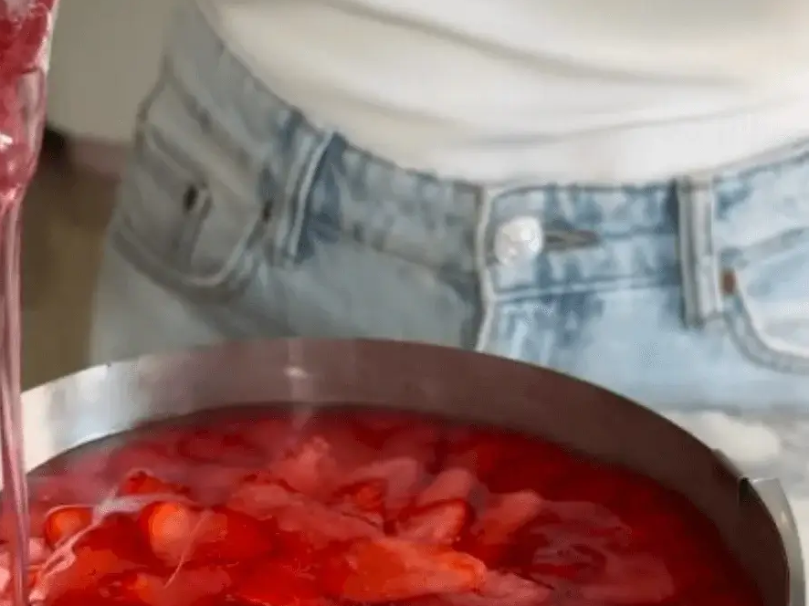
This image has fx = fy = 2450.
<question>Looking at this picture, how long is the sliced strawberry located at column 399, row 571? Reply in plain English.</question>
<answer>The longest side of the sliced strawberry located at column 399, row 571 is approximately 4.0 cm.</answer>
<question>In the real world, how wide is the jeans belt loop located at column 698, row 252? Reply in plain English.</question>
<answer>To fit around the jeans belt loop located at column 698, row 252, the fingers should spread 1.1 cm.</answer>
<question>What's the depth of the sliced strawberry located at column 399, row 571 in this frame? Reply in plain English.</question>
<answer>Along the camera's viewing axis, the sliced strawberry located at column 399, row 571 is 60.3 cm out.</answer>
<question>Before I go further, how long is the jeans belt loop located at column 698, row 252? Reply in plain English.</question>
<answer>The object referred to as the jeans belt loop located at column 698, row 252 is roughly 4.5 cm long.</answer>
<question>Let me know the depth of the jeans belt loop located at column 698, row 252. Reply in plain English.</question>
<answer>The camera's distance to the jeans belt loop located at column 698, row 252 comes out to 73.0 cm.</answer>
